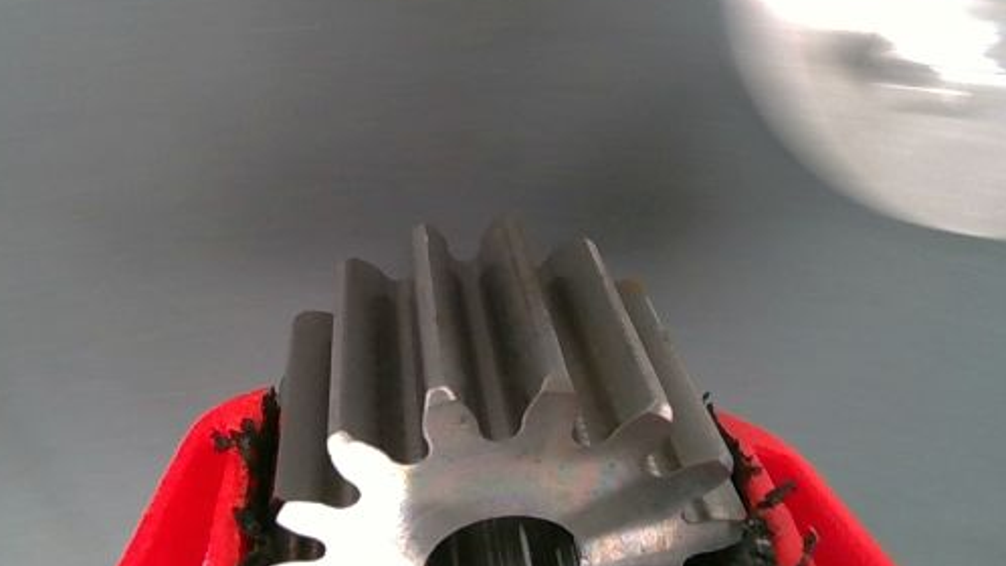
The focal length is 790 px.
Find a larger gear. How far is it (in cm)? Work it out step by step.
Position in the image: (501, 480)
Edge pixels: (281, 445), (728, 478)
Apparent size = sqrt((728 - 281)**2 + (478 - 445)**2) = 448 px
Actual size ~ 4.3 cm
Distance = focal length * actual size / apparent size = 790 * 4.3 / 448 = 7.6 cm
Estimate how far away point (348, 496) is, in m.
0.074
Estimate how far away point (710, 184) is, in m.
0.148
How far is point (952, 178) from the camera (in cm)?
14.5
